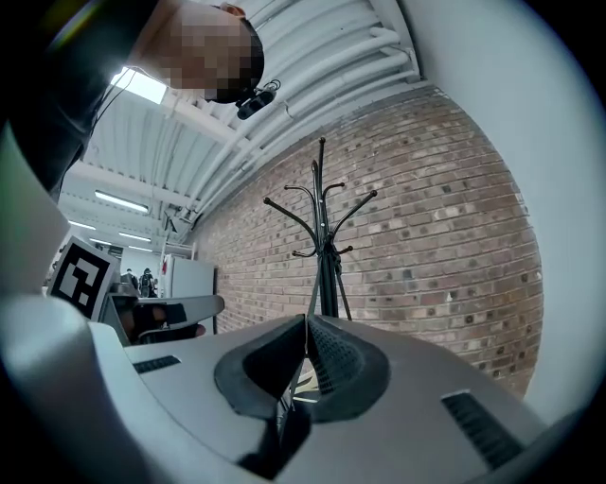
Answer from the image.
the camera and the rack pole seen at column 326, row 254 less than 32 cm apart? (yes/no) no
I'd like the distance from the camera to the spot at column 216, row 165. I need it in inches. 53
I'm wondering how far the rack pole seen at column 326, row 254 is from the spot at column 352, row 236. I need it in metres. 0.34
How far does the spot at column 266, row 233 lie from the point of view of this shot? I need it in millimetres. 1171
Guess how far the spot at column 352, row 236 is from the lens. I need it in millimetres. 729
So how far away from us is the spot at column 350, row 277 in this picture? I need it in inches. 27
